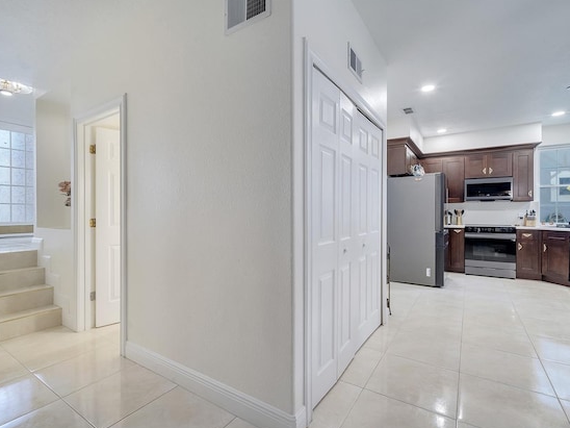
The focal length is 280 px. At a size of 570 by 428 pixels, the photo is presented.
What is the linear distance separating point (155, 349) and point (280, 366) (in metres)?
1.22

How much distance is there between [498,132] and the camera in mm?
5230

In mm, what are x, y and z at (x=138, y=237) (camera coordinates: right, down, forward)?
(-1183, 196, 2386)

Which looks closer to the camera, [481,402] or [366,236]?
[481,402]

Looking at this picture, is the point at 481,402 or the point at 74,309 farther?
the point at 74,309

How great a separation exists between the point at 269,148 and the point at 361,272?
145 cm

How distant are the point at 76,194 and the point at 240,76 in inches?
92.1

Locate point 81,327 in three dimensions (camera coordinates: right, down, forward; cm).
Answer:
(-207, 117, 304)

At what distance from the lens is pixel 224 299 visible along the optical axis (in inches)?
70.3

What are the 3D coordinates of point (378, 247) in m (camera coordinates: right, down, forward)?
(0.97, 0.35, 2.86)

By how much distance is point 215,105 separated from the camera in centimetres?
184

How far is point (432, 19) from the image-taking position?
7.74 ft

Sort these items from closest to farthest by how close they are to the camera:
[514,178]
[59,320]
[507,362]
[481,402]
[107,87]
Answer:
[481,402]
[507,362]
[107,87]
[59,320]
[514,178]

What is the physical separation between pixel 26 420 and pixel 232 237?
1606 mm

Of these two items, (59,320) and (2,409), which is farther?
(59,320)

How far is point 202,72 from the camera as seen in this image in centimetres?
192

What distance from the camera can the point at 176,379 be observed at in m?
2.07

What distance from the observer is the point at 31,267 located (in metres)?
3.58

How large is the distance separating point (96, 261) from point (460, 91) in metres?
4.93

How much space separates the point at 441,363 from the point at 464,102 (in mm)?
3759

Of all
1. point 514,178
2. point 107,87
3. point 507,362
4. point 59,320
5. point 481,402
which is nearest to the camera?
point 481,402

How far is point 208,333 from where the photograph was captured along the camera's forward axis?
188 centimetres

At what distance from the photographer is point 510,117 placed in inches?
182
